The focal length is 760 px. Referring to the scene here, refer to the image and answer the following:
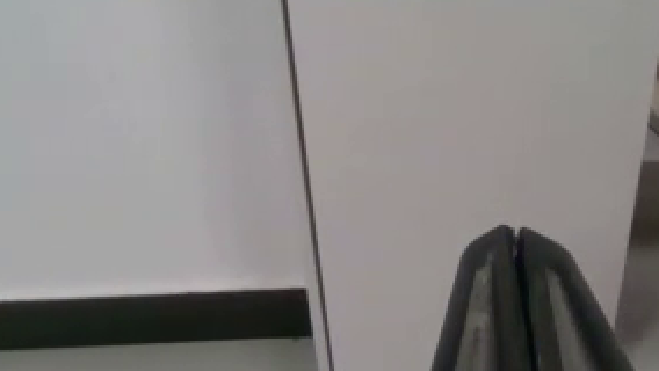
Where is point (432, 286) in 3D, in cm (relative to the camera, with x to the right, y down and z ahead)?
(7.7, 7.5, 55.6)

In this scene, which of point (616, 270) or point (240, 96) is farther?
point (240, 96)

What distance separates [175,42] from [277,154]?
0.135 metres

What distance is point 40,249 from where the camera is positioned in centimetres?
84.3

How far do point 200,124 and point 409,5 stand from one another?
353 mm

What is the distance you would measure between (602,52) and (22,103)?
0.537 metres

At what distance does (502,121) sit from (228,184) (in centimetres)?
37.4

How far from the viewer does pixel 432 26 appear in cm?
46.1

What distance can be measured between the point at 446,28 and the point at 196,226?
17.15 inches

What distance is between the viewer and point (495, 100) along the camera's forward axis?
480mm

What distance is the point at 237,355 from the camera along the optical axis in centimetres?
85.8

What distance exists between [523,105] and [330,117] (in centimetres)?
12.2

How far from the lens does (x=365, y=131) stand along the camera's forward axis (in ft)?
1.632

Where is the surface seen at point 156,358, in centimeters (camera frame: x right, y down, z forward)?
(-19.0, 19.4, 87.0)

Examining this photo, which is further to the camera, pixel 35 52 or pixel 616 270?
pixel 35 52

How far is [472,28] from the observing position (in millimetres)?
460

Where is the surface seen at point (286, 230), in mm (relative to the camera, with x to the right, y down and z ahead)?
(-42, 49, 815)

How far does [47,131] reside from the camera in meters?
0.775

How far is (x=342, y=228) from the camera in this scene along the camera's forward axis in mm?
536

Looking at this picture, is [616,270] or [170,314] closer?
[616,270]

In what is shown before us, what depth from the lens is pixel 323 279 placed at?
560mm
